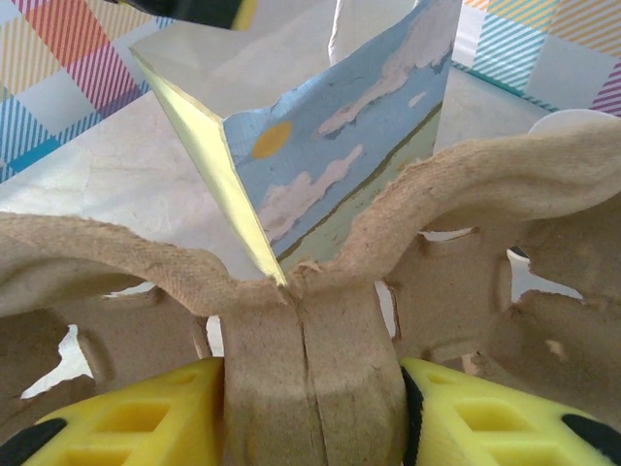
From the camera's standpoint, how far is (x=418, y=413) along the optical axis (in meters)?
0.075

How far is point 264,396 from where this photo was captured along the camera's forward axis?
0.067 meters

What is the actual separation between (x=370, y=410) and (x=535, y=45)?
0.587 meters

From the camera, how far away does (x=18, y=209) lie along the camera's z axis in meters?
0.572

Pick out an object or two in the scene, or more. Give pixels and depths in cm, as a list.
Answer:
- upright paper bag [339,165]: 29.0 cm
- brown pulp cup carrier [543,183]: 7.1 cm

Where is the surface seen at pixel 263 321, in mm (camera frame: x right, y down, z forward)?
(-8, 16, 68)

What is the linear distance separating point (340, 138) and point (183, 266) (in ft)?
0.714

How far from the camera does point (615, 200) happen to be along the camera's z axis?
0.084 m

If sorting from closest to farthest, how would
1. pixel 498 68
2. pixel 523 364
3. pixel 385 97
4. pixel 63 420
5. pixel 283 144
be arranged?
1. pixel 63 420
2. pixel 523 364
3. pixel 283 144
4. pixel 385 97
5. pixel 498 68

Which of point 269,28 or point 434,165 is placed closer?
point 434,165

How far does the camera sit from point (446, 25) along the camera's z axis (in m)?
0.272

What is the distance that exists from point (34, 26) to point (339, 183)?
56.8 centimetres

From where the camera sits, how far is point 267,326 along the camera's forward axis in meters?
0.068

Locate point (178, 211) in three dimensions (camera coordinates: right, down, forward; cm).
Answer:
(-17.5, -3.2, 52.0)

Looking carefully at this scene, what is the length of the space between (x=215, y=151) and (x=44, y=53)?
21.83 inches

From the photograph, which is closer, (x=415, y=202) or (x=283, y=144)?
(x=415, y=202)

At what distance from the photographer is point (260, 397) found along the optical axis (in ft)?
0.222

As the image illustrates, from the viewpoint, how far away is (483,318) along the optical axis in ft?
0.340
